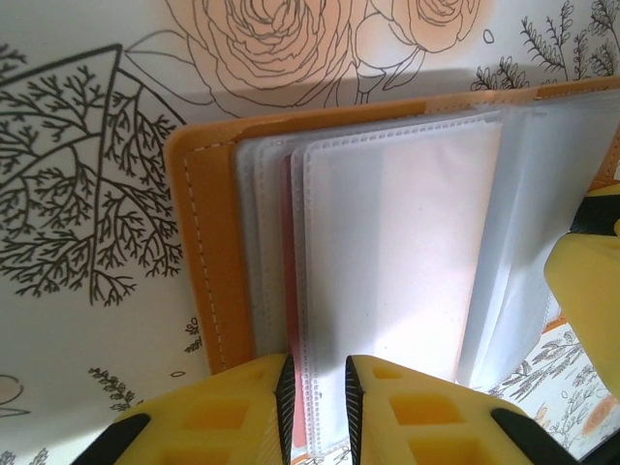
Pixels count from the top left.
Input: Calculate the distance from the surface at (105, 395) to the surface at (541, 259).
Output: 14.1 cm
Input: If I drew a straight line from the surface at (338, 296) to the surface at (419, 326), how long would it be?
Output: 3.6 cm
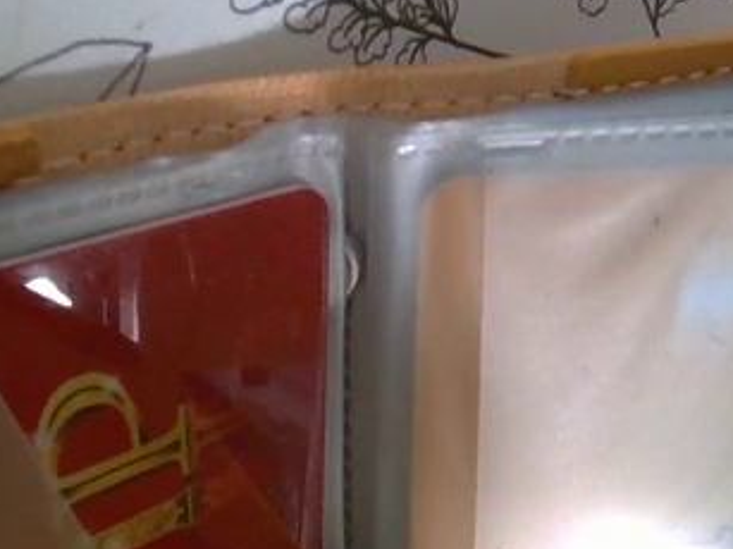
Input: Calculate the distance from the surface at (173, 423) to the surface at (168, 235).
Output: 1.4 cm
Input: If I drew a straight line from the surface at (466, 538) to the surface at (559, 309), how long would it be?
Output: 2.3 cm
